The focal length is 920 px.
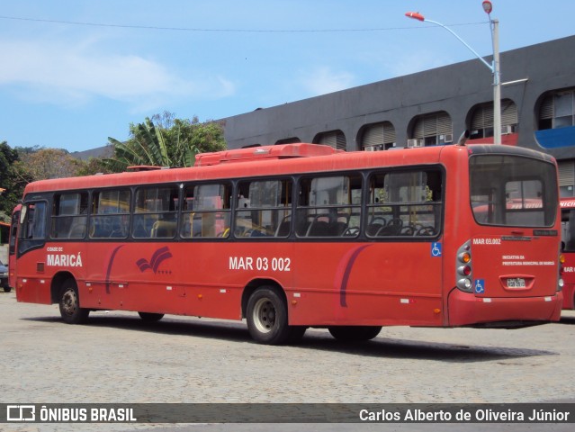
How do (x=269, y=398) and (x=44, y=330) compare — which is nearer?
(x=269, y=398)

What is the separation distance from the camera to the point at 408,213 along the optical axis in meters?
13.1

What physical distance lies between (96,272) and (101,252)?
0.43 meters

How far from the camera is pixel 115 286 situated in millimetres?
18127

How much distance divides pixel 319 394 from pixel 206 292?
22.1ft

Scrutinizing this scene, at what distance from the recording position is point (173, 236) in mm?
16892

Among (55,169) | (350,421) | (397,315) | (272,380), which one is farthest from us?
(55,169)

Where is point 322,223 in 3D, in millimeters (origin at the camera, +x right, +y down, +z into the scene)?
(549, 120, 14406)

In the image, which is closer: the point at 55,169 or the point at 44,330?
the point at 44,330

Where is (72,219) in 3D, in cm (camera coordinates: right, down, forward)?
(-453, 7, 1941)

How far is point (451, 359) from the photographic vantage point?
13.2 m

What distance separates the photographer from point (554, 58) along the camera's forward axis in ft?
108

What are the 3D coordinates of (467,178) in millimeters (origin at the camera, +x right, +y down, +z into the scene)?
(2490, -517, 12749)

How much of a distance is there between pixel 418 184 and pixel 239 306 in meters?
4.07

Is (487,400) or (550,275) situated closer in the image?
(487,400)

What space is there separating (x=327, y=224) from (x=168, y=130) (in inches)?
1255

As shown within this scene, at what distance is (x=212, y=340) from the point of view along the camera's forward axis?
15.8 meters

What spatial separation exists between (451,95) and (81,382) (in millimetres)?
29012

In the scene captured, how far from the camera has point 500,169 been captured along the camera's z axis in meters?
13.2

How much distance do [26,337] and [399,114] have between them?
86.5 feet

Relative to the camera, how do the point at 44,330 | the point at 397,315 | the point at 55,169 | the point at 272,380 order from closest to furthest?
the point at 272,380 → the point at 397,315 → the point at 44,330 → the point at 55,169

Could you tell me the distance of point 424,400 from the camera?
9321 millimetres

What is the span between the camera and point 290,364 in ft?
40.3
